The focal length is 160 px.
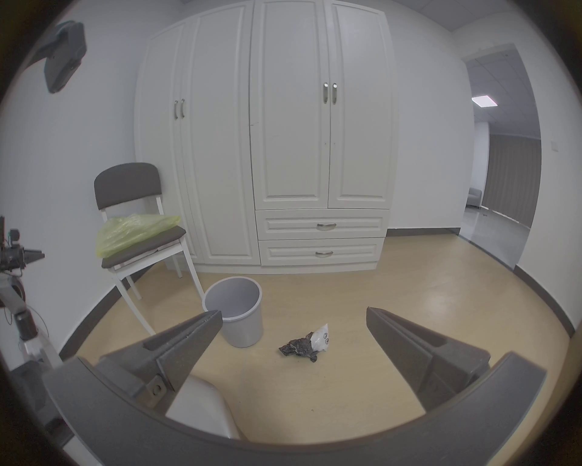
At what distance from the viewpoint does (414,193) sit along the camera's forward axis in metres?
1.332

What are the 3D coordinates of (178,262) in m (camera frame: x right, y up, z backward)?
(-0.825, -0.214, -0.988)

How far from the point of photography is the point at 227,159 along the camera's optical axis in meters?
0.730

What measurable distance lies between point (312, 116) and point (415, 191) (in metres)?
1.349

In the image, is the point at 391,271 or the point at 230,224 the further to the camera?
the point at 391,271

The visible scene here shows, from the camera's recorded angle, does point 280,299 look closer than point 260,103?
No

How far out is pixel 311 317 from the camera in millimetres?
710

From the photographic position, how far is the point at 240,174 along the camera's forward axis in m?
0.765

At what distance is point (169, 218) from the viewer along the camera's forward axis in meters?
0.624

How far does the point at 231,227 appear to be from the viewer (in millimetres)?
887

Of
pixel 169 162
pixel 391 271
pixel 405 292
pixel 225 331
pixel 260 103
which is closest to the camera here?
pixel 225 331

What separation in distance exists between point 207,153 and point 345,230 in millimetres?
872

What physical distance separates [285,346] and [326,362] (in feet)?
0.596

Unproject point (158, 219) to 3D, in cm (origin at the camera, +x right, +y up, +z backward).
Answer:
(-58.3, 6.2, -56.3)

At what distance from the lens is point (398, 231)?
1495 millimetres

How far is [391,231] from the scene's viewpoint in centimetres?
149.6

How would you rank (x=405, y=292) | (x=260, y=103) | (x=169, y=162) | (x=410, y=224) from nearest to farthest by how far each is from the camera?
(x=260, y=103) → (x=169, y=162) → (x=405, y=292) → (x=410, y=224)

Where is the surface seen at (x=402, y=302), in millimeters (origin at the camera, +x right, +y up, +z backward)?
(631, -388, -731)

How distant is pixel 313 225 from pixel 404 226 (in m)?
1.258

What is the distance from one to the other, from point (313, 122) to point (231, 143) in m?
0.420

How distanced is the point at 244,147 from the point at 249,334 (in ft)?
2.728

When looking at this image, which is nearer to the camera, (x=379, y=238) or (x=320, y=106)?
(x=320, y=106)

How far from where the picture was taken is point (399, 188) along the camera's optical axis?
1322mm
